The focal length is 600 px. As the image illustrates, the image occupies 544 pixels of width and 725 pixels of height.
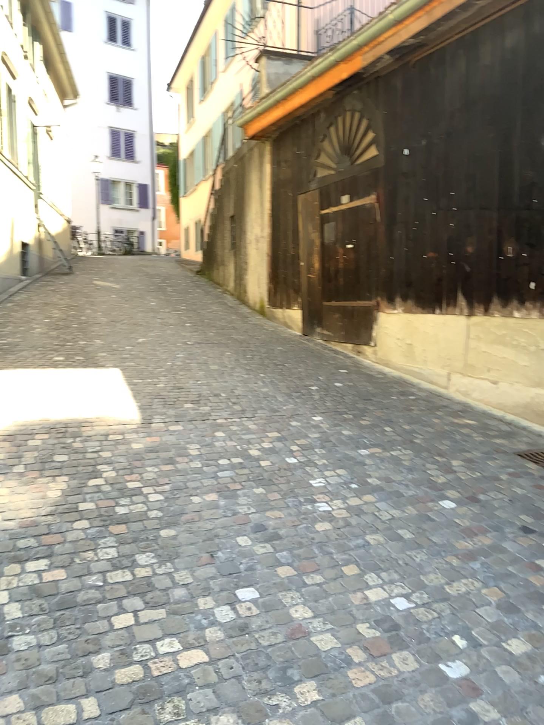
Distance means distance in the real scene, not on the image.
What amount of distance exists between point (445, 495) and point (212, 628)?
1.91m

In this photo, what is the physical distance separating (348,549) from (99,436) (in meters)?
2.15

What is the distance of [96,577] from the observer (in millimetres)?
2686

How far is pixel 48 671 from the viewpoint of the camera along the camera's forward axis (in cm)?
213

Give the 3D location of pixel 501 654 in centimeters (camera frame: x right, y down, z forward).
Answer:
(89, 114, 235)

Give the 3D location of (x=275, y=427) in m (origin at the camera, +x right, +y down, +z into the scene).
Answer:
(0.01, 0.54, 4.85)

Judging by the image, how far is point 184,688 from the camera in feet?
6.82

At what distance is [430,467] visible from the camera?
13.8 feet

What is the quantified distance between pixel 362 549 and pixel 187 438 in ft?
5.93

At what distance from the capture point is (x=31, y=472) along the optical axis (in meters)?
3.69

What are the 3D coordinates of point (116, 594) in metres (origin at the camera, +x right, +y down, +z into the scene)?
(-0.67, 1.00, 2.58)

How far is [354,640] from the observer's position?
2.38 m

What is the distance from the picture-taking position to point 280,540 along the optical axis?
310cm

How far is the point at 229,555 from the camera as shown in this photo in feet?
9.63

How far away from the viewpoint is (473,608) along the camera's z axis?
2.63 metres

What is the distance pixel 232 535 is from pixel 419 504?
120 centimetres

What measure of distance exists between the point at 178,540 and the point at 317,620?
873 millimetres
